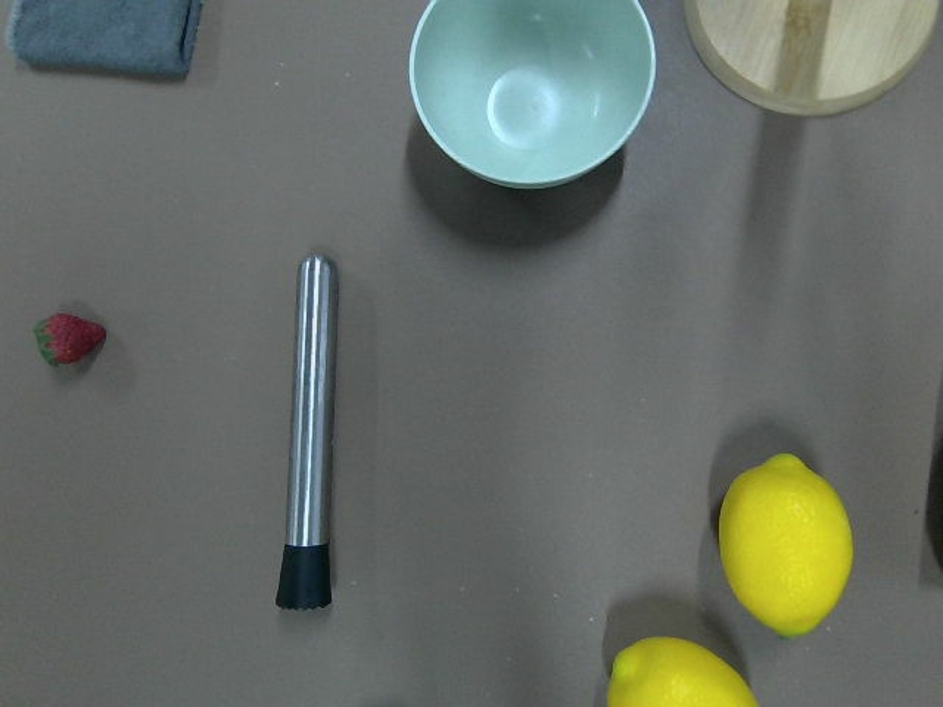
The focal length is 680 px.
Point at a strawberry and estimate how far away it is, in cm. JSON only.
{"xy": [67, 338], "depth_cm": 41.3}
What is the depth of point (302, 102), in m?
0.440
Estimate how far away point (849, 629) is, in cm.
38.7
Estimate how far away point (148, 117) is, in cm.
44.8
